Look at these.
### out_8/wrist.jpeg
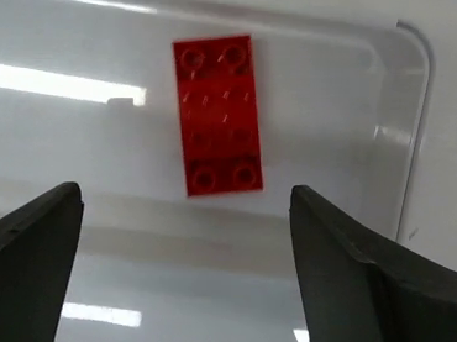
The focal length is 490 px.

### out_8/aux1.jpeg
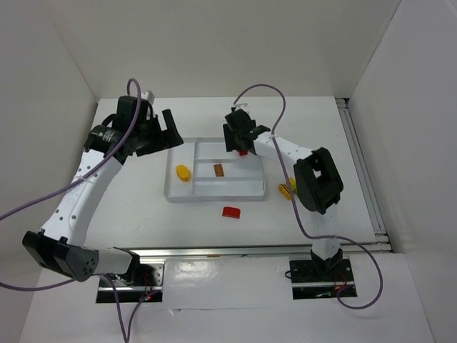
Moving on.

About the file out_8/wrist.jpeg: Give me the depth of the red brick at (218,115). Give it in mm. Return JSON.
{"estimate_mm": 191}
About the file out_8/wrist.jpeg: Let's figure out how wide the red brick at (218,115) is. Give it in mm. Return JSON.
{"estimate_mm": 31}
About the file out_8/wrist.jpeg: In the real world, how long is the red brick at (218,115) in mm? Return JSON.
{"estimate_mm": 61}
